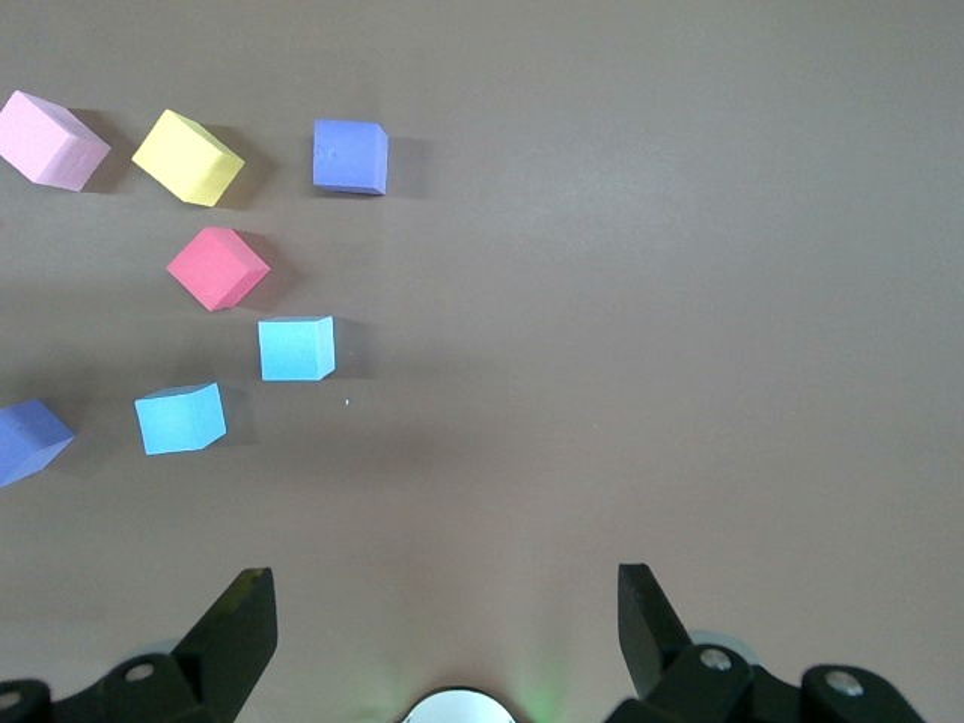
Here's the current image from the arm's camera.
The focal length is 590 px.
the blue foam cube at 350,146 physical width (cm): 6.8
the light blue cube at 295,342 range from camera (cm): 57.9
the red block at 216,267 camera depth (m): 0.568
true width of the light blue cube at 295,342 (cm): 7.1
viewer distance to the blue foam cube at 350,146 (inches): 21.6
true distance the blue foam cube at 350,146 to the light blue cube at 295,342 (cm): 19.6
